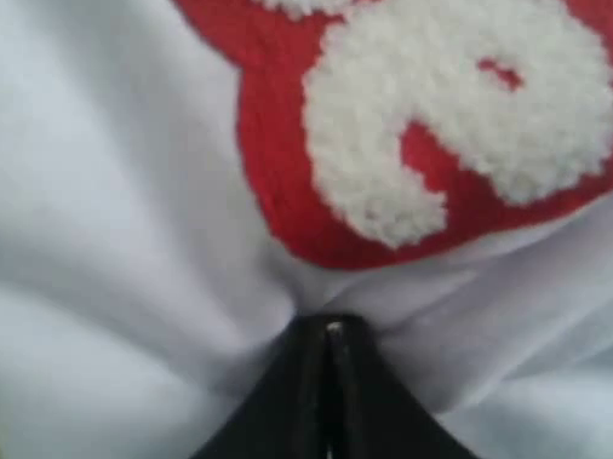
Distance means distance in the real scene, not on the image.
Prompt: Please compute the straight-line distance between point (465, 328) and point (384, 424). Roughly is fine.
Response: Approximately 34 millimetres

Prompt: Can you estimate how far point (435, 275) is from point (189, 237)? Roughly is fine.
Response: Approximately 44 millimetres

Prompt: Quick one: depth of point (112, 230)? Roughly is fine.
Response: Approximately 98 millimetres

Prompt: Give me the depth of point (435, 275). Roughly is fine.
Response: Approximately 106 millimetres

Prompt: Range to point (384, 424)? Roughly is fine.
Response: Approximately 79 millimetres

